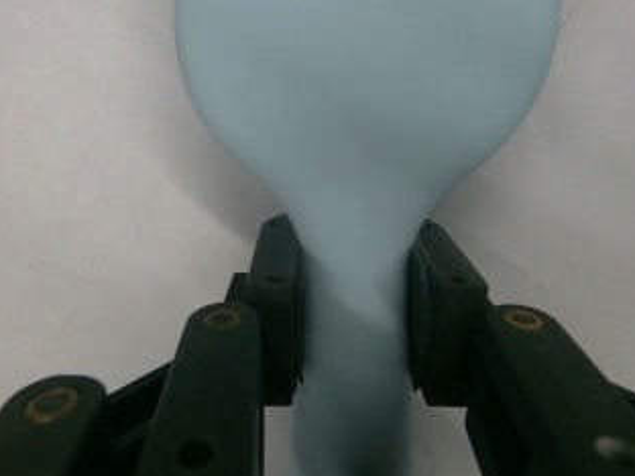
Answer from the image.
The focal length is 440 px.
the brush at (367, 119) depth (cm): 7.2
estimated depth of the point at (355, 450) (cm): 8.5
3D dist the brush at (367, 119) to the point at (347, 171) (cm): 0.9
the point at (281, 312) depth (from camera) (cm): 7.1
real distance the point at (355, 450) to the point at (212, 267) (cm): 5.4
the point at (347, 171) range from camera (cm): 7.6
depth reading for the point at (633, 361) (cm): 10.7
